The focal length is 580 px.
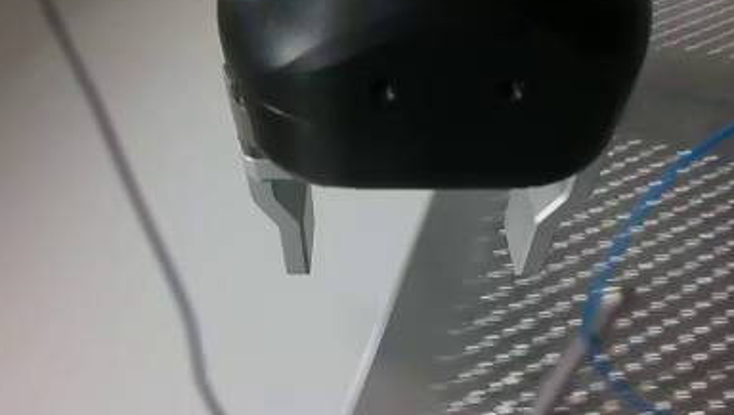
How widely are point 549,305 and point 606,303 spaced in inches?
6.81

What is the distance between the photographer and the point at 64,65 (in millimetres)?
588

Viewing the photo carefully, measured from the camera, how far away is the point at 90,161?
50.7cm

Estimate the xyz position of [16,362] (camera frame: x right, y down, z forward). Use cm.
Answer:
(-23.9, 10.6, 39.4)

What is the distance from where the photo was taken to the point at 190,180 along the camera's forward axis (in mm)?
487

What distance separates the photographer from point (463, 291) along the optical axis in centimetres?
41.0

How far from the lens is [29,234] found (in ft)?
1.512

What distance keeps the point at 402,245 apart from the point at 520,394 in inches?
5.36

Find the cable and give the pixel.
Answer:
[608,264]

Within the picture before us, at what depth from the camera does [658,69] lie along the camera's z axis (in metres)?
0.540

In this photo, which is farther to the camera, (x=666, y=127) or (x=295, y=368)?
(x=666, y=127)

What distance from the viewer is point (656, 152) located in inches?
18.93

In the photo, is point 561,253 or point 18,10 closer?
point 561,253

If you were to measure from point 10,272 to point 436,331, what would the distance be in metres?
0.322

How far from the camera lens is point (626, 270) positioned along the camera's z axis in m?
0.415

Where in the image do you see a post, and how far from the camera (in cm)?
(564, 375), 29.1 cm

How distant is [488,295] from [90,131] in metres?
0.379

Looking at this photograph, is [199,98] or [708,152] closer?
[708,152]

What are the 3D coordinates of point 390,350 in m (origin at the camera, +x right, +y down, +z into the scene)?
(0.016, 0.096, 0.385)
